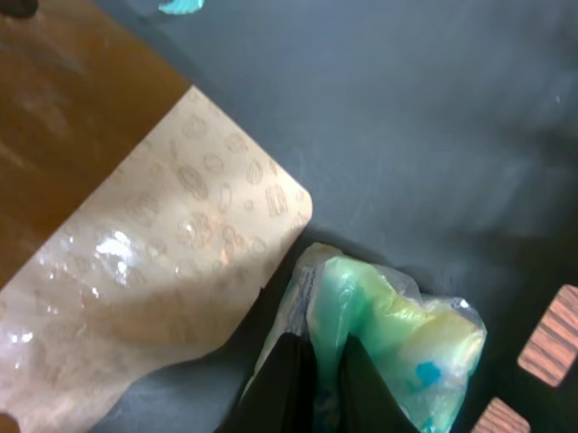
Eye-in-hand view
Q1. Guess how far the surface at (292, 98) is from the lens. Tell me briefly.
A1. Close to 0.105 metres.

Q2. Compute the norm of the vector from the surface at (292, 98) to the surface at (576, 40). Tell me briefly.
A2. It's about 0.089 metres.

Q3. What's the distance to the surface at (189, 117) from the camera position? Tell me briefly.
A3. That's 0.096 metres.

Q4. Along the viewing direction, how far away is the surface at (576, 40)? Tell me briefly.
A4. I'd say 0.111 metres.

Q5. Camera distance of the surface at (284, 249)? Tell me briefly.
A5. Depth: 0.106 metres.

